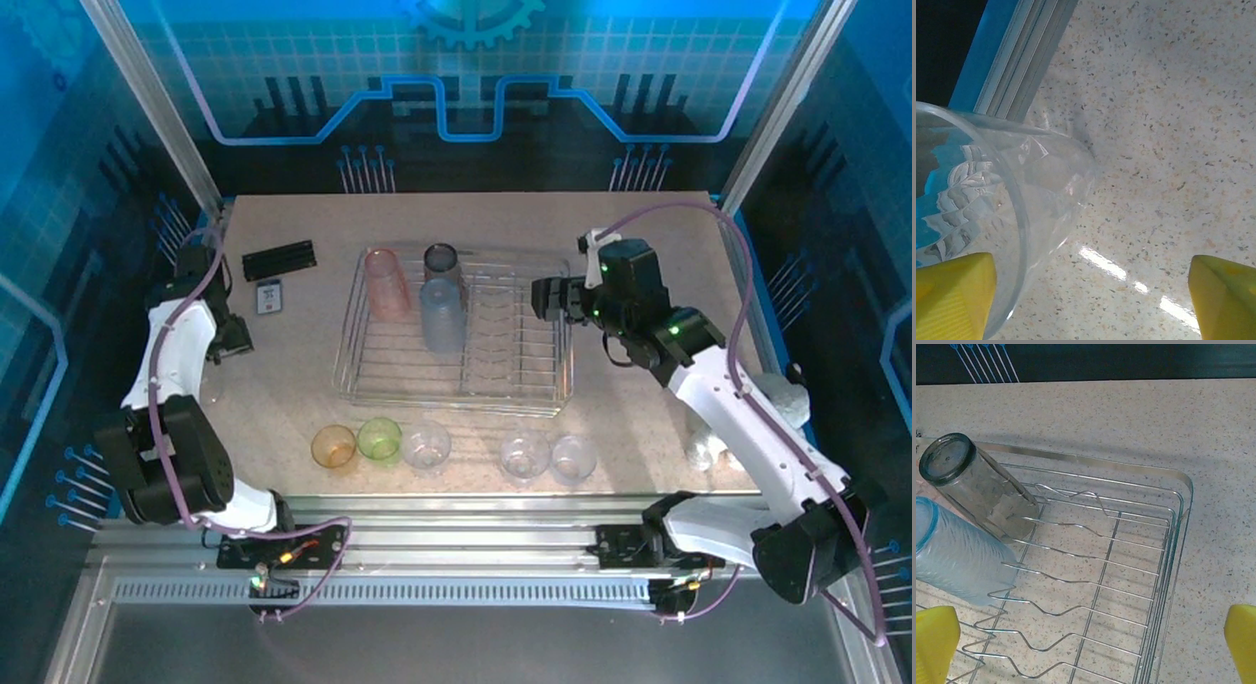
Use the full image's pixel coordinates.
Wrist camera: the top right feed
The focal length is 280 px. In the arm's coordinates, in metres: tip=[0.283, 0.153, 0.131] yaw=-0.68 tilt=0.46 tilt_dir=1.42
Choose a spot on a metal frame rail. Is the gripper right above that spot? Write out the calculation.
Metal frame rail: pixel (1019, 55)
Going straight down, the gripper lands at: (1130, 199)
Gap right in the picture ≈ -0.091 m
Gap up in the picture ≈ 0.113 m
Picture right, in the arm's axes = (cos(yaw), sin(yaw)) = (cos(-0.68), sin(-0.68)) = (0.778, -0.629)
Picture up, in the arm's axes = (-sin(yaw), cos(yaw)) = (0.629, 0.778)
Move = gap right * picture right + gap up * picture up = -0.091 * (0.778, -0.629) + 0.113 * (0.629, 0.778) = (0.000, 0.145) m
Target = tip + move = (0.283, 0.153) + (0.000, 0.145) = (0.283, 0.298) m
Length of the move = sqrt(0.000^2 + 0.145^2) = 0.145 m
Lined up (within 0.02 m)? 0.145 >= 0.02, so no
